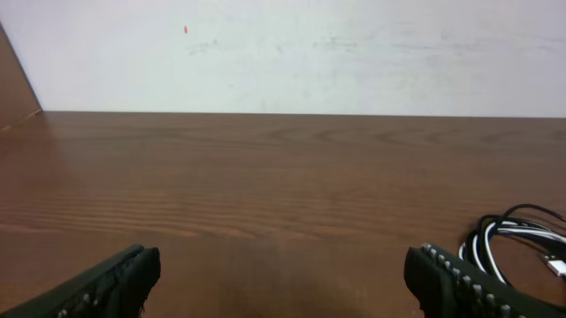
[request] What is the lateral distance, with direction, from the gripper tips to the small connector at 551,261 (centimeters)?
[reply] My estimate is 26.8 cm to the right.
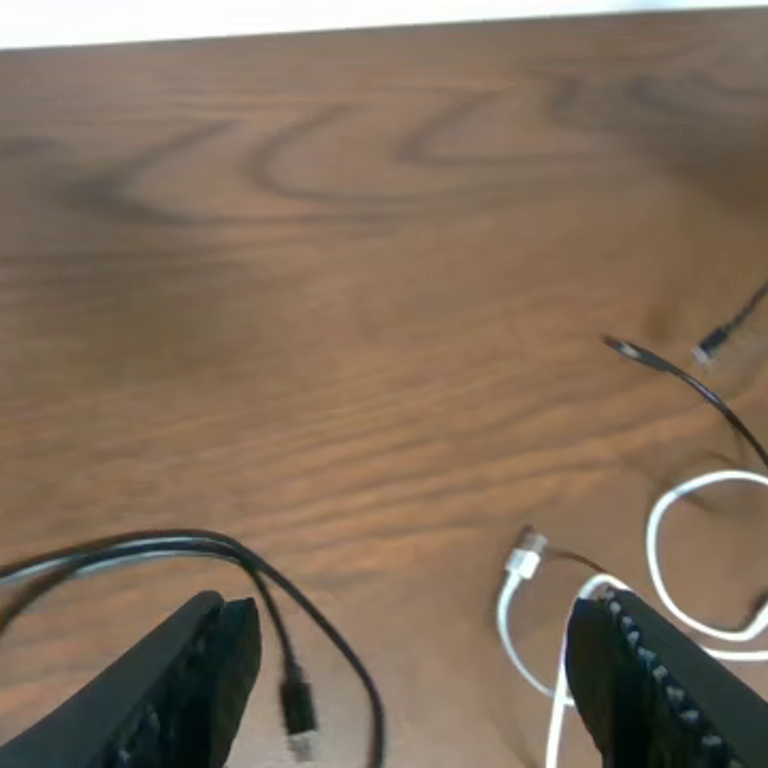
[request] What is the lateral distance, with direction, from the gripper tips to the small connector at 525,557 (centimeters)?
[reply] My estimate is 6.1 cm to the right.
